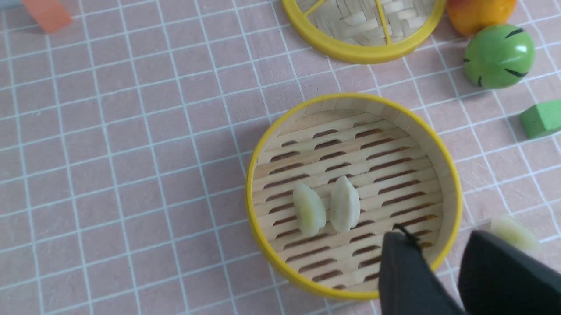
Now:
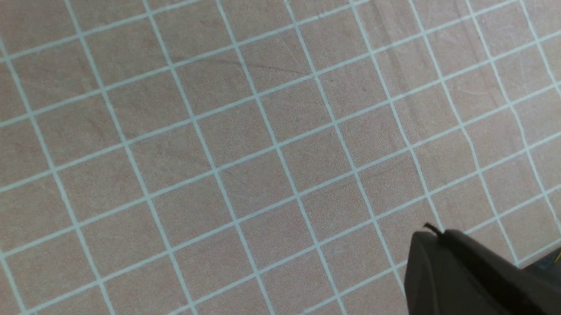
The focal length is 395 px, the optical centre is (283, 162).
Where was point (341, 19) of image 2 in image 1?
out of view
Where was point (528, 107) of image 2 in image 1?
out of view
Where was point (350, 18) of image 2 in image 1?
out of view
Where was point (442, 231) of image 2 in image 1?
on the gripper
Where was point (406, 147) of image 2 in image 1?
out of view
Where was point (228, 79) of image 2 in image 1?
out of view
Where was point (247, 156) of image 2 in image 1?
out of view
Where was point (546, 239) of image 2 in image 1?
out of view
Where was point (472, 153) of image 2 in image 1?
out of view
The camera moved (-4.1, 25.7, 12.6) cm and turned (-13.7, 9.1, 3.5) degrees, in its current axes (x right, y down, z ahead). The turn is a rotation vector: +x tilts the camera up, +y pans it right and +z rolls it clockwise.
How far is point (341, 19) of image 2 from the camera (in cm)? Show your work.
Same point in image 1: out of view, so can't triangulate
Estimated depth ≈ 31.9 cm
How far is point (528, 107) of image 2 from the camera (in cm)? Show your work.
Same point in image 1: out of view, so can't triangulate
Estimated depth ≈ 34.6 cm
